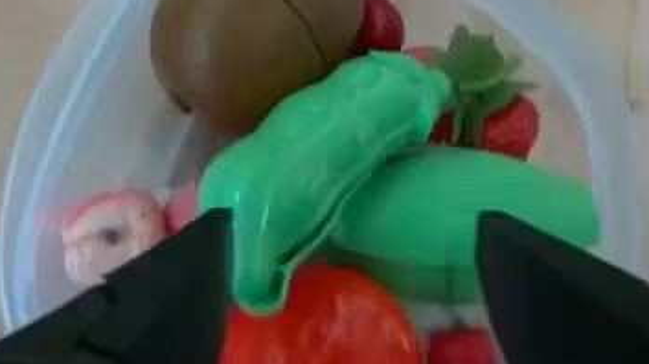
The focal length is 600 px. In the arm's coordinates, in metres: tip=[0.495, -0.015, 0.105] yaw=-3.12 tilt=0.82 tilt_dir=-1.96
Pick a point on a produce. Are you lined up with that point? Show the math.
Produce: pixel (316, 153)
Spot straight below the gripper: (318, 252)
Offset right in the picture ≈ -0.002 m
Offset up in the picture ≈ 0.021 m
Picture right, in the arm's axes = (cos(yaw), sin(yaw)) = (cos(-3.12), sin(-3.12)) = (-1.000, -0.022)
Picture up, in the arm's axes = (-sin(yaw), cos(yaw)) = (0.022, -1.000)
Move = offset right · picture right + offset up · picture up = -0.002 · (-1.000, -0.022) + 0.021 · (0.022, -1.000) = (0.002, -0.021) m
Target = tip + move = (0.495, -0.015) + (0.002, -0.021) = (0.497, -0.036) m
Length of the move = √(0.002² + (-0.021)²) = 0.021 m
Lined up (within 0.02 m)? 0.021 ≥ 0.02, so no
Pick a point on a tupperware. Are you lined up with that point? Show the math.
Tupperware: pixel (77, 109)
Spot straight below the gripper: (318, 252)
Offset right in the picture ≈ -0.051 m
Offset up in the picture ≈ 0.047 m
Picture right, in the arm's axes = (cos(yaw), sin(yaw)) = (cos(-3.12), sin(-3.12)) = (-1.000, -0.022)
Picture up, in the arm's axes = (-sin(yaw), cos(yaw)) = (0.022, -1.000)
Move = offset right · picture right + offset up · picture up = -0.051 · (-1.000, -0.022) + 0.047 · (0.022, -1.000) = (0.052, -0.046) m
Target = tip + move = (0.495, -0.015) + (0.052, -0.046) = (0.547, -0.061) m
Length of the move = √(0.052² + (-0.046)²) = 0.069 m
Lined up (within 0.02 m)? 0.069 ≥ 0.02, so no
